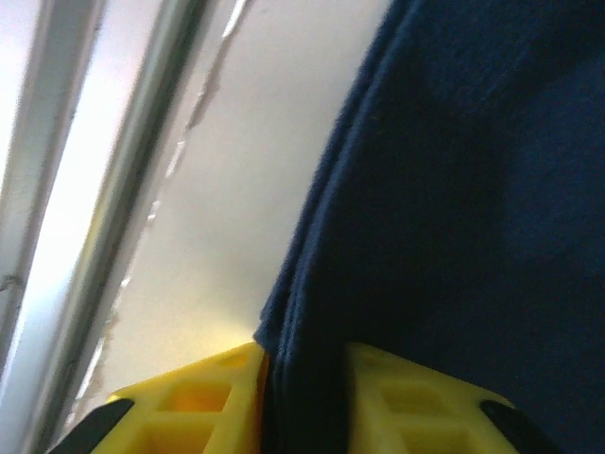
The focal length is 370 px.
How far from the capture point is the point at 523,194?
76mm

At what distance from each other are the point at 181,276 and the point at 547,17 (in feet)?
0.288

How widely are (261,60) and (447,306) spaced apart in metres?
0.066

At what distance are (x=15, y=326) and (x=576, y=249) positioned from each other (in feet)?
0.433

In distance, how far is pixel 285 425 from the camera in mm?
77

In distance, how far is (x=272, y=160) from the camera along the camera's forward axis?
0.076 m

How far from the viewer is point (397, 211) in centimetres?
7.5

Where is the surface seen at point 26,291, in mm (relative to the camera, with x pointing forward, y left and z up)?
(87, 65, -15)

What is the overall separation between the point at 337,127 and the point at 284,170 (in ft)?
0.046

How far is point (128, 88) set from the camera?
7.1 cm

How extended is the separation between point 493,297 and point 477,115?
0.133ft

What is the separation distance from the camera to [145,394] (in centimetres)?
6.6

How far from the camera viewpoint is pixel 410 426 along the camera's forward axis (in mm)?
58

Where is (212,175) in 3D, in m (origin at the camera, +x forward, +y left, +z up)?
(0.077, 0.018, 0.011)

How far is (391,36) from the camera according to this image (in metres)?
0.066

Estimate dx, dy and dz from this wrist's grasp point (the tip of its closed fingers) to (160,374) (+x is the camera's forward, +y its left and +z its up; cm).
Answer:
(0.2, 3.8, -0.4)

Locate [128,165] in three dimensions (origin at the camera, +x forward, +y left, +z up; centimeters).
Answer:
(7.5, 3.5, 1.3)

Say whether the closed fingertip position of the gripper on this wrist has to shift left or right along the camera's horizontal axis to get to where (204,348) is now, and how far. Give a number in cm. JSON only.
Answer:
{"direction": "left", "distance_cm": 2.5}

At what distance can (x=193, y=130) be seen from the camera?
0.074 m

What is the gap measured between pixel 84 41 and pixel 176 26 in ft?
0.056

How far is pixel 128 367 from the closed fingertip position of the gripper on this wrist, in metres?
0.046
